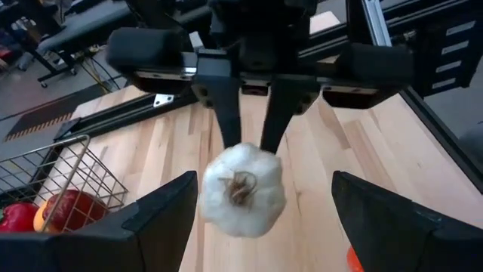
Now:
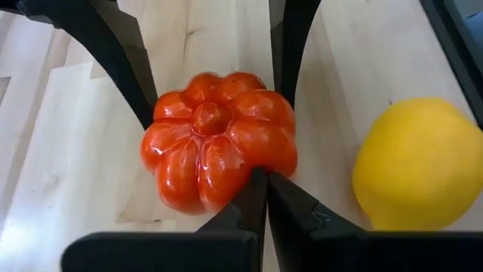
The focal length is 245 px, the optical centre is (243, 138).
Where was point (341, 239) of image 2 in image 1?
on the gripper
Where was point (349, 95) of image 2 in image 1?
hidden
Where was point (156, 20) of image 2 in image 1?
hidden
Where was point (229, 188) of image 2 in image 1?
out of view
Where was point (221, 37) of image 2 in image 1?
[313, 198]
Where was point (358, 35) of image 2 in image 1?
[406, 194]
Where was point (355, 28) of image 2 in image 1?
[402, 188]
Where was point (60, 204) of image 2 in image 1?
out of view
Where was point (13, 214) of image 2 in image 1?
out of view
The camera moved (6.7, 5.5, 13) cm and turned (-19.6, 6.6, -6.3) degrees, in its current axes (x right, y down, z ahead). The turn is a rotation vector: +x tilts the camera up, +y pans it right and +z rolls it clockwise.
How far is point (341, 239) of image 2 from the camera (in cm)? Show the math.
Match in image 1: it moves with the camera, so can't triangulate
Depth by eye ≈ 4.1 cm
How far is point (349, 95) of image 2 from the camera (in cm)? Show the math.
Match in image 1: hidden, so can't triangulate
Depth by eye ≈ 15.7 cm
